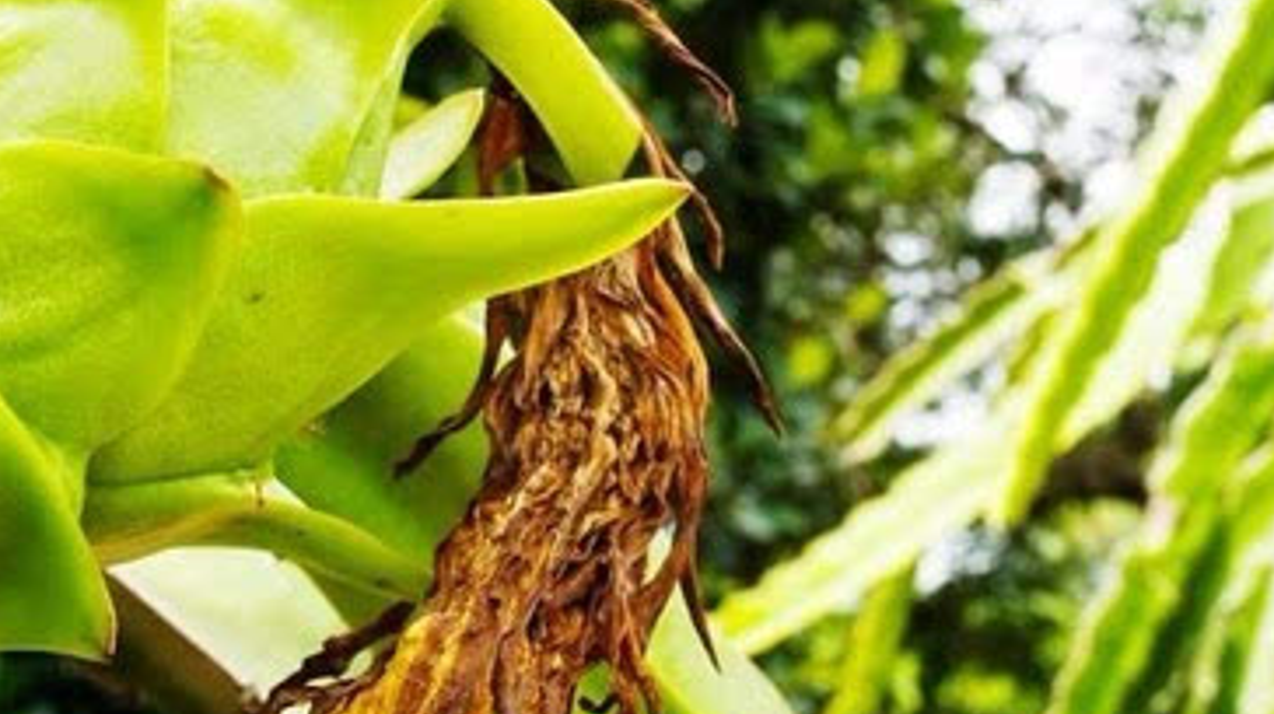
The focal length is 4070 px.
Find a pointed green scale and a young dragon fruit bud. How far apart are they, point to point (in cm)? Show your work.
Pointed green scale: pixel (358, 306), depth ≈ 35.0 cm
Young dragon fruit bud: pixel (162, 159), depth ≈ 33.1 cm
Difference in the image plane ≈ 2.0 cm
Depth difference = 35.0 − 33.1 = 1.9 cm
Total distance = √(difference in the image plane² + depth difference²) = √(2.0² + 1.9²) = 2.8 cm
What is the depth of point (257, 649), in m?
0.447
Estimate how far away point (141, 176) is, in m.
0.331
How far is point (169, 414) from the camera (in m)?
0.347
